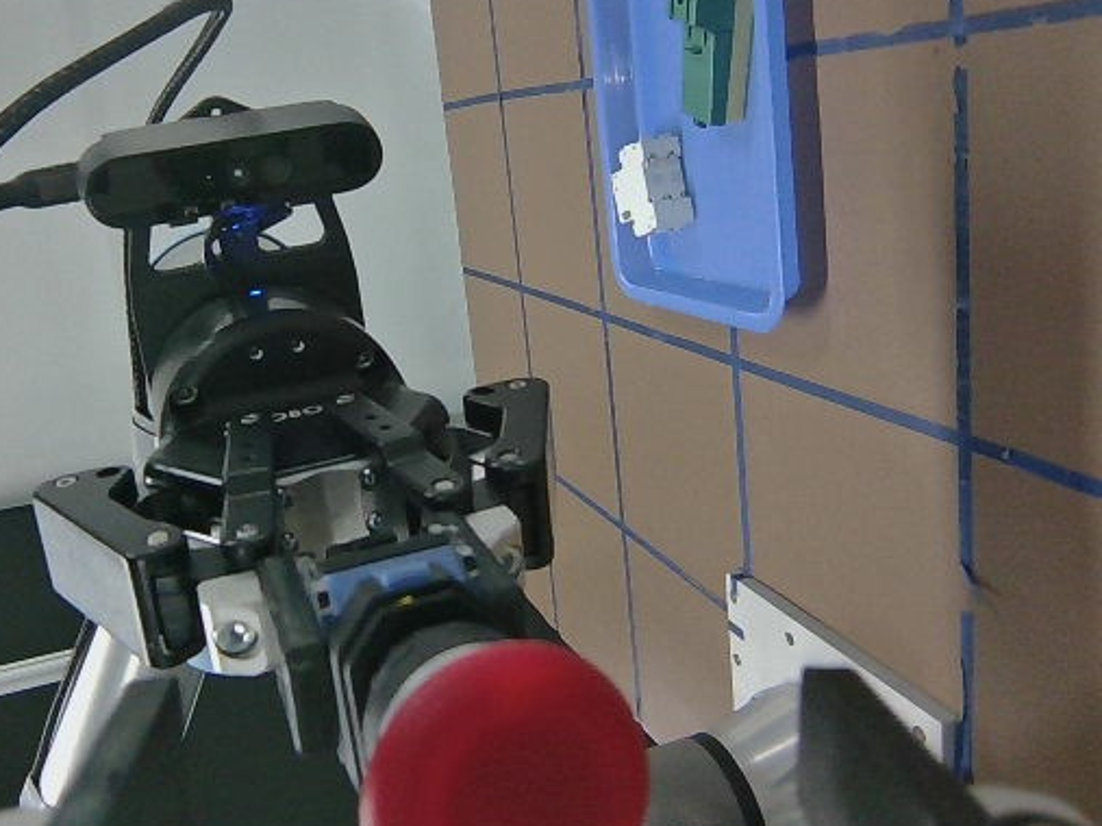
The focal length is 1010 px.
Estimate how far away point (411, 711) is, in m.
0.13
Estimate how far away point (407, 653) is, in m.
0.16
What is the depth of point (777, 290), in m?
0.71
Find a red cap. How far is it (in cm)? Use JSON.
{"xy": [516, 755], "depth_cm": 12.9}
